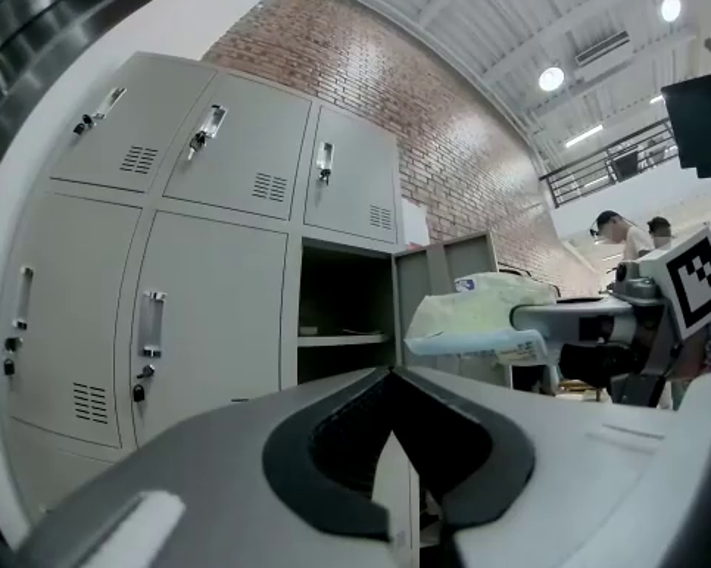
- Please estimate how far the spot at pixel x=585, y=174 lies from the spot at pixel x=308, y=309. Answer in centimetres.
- 587.7 cm.
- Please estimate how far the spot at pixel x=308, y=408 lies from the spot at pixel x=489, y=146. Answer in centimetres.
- 341.3 cm.
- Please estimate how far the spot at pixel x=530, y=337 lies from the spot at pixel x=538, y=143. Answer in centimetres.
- 593.8 cm.
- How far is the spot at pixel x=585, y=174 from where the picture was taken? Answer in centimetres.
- 287.7 cm.
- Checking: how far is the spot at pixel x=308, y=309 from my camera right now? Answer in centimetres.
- 72.9 cm.
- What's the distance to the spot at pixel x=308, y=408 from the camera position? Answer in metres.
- 0.074 m.
